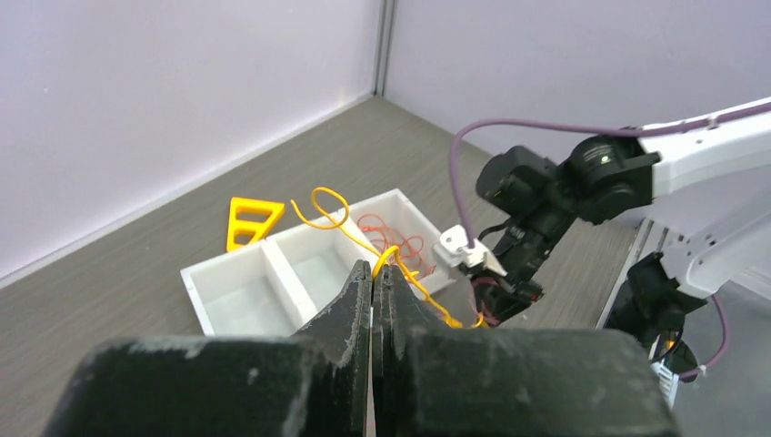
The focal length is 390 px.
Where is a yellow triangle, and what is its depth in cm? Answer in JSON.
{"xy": [242, 205], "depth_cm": 70.4}
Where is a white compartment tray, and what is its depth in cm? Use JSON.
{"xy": [261, 289], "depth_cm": 60.3}
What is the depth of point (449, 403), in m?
0.03
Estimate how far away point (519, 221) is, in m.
0.44
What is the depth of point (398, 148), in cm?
90.1
